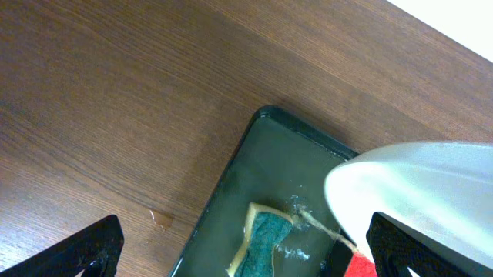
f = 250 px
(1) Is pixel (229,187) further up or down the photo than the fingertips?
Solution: up
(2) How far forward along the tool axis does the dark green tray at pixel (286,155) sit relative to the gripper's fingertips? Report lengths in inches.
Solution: approx. 8.6 inches
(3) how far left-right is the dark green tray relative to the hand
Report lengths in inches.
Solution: 2.1 inches right
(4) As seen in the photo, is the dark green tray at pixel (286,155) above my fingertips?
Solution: yes
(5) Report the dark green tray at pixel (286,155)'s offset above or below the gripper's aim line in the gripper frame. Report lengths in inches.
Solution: 3.7 inches down
